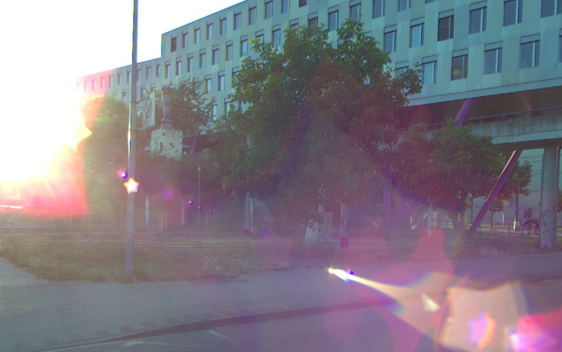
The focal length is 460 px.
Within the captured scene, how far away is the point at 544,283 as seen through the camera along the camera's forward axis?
1183 centimetres

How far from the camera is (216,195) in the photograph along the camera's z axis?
3111 centimetres

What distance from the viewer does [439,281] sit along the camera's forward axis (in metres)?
10.4

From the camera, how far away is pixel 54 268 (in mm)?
8803

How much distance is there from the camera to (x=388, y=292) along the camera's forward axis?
890cm

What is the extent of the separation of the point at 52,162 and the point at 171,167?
943 cm

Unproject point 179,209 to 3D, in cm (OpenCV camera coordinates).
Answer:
(-840, 263, 3705)

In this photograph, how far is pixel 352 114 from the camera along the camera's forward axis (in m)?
13.9

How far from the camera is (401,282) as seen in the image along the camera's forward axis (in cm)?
993

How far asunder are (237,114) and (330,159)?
3679 millimetres

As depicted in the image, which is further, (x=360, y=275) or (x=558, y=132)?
(x=558, y=132)

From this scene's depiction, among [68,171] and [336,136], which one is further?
[68,171]

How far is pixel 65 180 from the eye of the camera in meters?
32.9

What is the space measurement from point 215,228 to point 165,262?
17.2 metres

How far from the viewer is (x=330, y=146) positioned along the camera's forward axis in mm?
14532

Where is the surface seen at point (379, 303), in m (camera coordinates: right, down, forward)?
(1.69, 2.13, 8.07)

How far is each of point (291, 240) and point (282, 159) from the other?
281 centimetres

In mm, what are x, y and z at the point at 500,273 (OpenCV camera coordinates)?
(5622, 2449, 12328)

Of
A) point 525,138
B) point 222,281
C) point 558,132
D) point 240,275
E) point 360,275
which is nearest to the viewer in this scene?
point 222,281

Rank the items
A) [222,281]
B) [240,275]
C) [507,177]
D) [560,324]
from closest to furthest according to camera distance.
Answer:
[560,324], [222,281], [240,275], [507,177]

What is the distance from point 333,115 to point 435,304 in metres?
7.75

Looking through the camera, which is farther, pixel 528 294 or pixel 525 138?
pixel 525 138

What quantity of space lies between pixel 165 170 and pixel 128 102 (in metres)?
20.2
